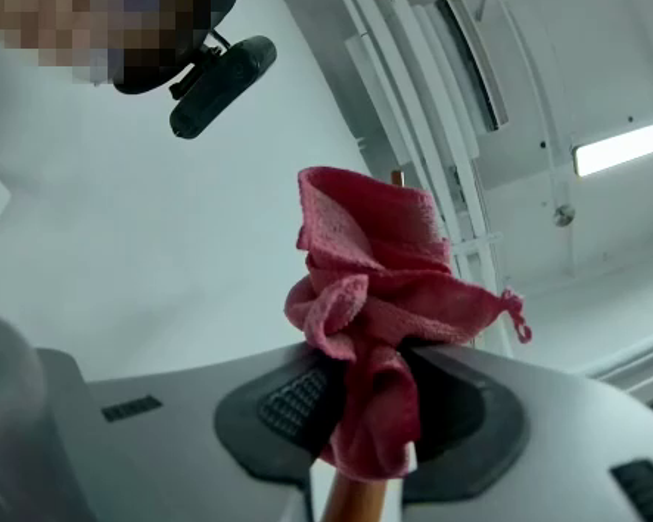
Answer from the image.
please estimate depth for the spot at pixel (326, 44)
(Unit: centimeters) 124.9 cm.
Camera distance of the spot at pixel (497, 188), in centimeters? 136.0 cm.
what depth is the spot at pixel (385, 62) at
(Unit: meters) 0.887 m.
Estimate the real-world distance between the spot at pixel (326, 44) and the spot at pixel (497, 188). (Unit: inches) 70.0 in.
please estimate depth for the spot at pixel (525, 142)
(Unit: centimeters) 111.7 cm.
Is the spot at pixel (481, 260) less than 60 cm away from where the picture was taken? No.
